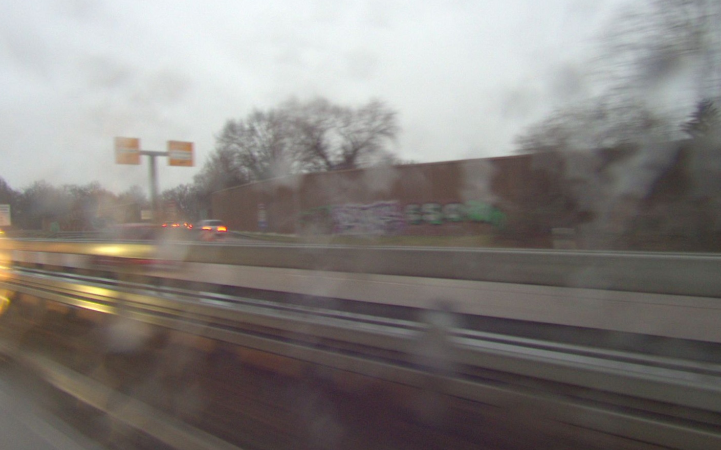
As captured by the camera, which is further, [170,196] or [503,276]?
[170,196]

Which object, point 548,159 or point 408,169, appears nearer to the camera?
point 548,159

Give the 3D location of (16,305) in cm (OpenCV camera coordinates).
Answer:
(-617, 139, 901)

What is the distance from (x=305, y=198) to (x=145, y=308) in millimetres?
14310

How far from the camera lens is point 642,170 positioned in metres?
23.3

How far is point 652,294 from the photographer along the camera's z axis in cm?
244

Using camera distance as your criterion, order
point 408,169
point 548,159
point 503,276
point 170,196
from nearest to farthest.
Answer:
point 503,276
point 548,159
point 408,169
point 170,196

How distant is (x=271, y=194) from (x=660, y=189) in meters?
31.1

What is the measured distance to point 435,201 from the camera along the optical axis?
1329 inches

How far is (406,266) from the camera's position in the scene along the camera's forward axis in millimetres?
3355

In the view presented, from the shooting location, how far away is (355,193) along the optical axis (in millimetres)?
37650

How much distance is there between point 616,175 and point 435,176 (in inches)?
423

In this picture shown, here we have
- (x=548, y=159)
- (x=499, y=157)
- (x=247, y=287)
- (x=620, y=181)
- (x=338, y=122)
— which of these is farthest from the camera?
(x=338, y=122)

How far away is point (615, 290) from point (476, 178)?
1192 inches

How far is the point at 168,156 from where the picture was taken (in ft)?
124

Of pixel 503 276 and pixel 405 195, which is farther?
pixel 405 195

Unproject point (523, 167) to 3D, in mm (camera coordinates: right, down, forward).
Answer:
(8280, -2860, 26225)

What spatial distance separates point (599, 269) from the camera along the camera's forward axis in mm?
2602

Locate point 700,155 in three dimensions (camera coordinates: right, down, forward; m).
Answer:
(15.76, -3.13, 24.06)

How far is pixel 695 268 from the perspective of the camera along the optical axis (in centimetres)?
233

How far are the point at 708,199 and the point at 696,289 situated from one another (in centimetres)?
2345

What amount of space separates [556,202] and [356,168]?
625 inches

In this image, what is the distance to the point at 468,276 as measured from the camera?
3000 millimetres
